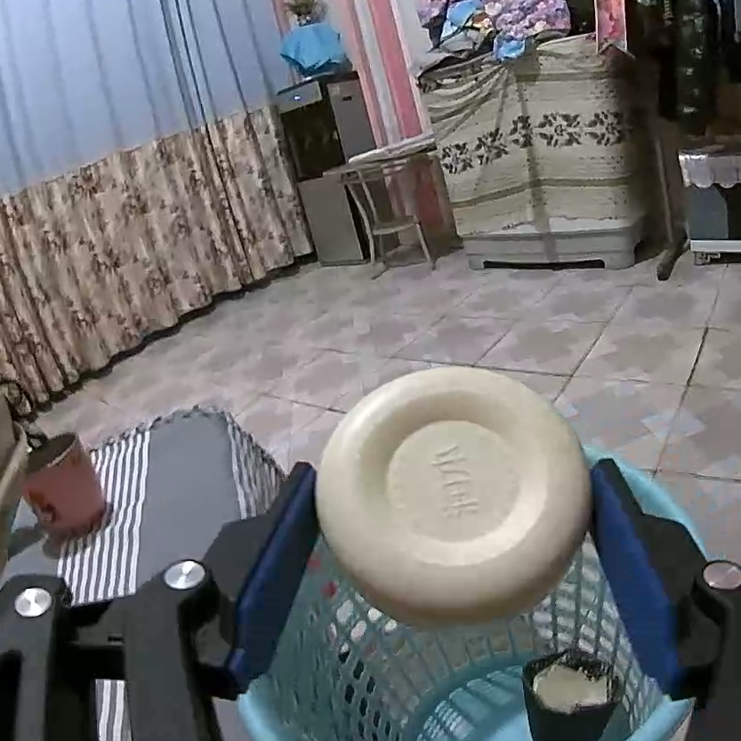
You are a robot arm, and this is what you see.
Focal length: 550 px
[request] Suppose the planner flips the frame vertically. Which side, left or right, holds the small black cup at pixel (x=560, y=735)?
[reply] right
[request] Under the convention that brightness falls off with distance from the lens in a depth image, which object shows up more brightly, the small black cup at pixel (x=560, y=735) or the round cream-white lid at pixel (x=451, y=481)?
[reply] the round cream-white lid
